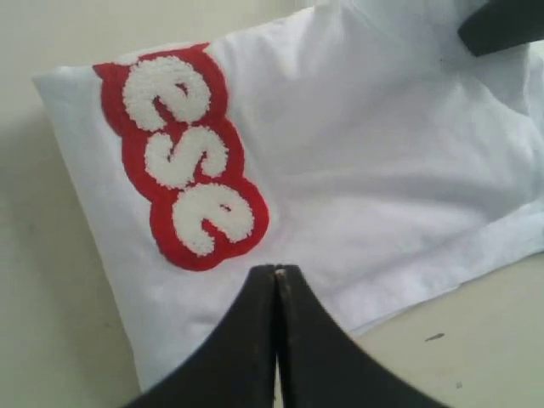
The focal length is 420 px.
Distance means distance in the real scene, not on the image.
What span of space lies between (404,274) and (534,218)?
0.335ft

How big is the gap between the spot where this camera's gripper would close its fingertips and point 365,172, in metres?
0.16

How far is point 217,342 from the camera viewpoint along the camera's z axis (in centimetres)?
7.8

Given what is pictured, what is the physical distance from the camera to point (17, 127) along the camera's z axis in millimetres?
265

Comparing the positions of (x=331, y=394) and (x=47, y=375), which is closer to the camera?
(x=331, y=394)

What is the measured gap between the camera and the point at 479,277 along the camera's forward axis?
11.04 inches

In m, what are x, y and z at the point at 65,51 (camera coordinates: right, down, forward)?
(-0.135, -0.088, 0.278)

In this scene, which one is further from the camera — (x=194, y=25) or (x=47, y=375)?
(x=194, y=25)

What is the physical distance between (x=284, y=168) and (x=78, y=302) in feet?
0.47

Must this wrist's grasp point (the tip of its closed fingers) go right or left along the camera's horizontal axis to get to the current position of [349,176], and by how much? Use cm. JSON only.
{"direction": "right", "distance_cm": 4.7}

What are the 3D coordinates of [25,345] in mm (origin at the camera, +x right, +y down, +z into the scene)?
(-139, 91, 240)

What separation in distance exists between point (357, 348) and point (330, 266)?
0.18 metres

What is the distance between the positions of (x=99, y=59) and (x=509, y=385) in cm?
33.9

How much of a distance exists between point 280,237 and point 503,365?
16.9 centimetres

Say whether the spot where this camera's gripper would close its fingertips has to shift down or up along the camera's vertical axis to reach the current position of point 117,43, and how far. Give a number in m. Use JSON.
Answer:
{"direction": "up", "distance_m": 0.127}

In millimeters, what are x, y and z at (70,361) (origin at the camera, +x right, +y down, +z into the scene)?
(-114, 101, 242)

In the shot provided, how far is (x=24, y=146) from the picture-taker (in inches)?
10.34

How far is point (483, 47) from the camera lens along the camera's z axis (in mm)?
287

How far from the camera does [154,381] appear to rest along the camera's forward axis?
0.759ft

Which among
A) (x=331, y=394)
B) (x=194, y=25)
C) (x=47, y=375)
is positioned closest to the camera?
(x=331, y=394)

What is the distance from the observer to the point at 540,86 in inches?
11.69

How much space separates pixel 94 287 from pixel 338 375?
0.722 feet

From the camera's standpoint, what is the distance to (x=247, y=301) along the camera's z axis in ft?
0.31

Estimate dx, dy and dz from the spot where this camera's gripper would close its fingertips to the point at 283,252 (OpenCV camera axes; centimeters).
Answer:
(0.6, 0.8, 12.7)

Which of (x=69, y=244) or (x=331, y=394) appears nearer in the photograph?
(x=331, y=394)

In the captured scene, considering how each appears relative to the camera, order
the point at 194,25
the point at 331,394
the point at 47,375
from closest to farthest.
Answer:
the point at 331,394 < the point at 47,375 < the point at 194,25

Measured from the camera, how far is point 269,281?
4.05 inches
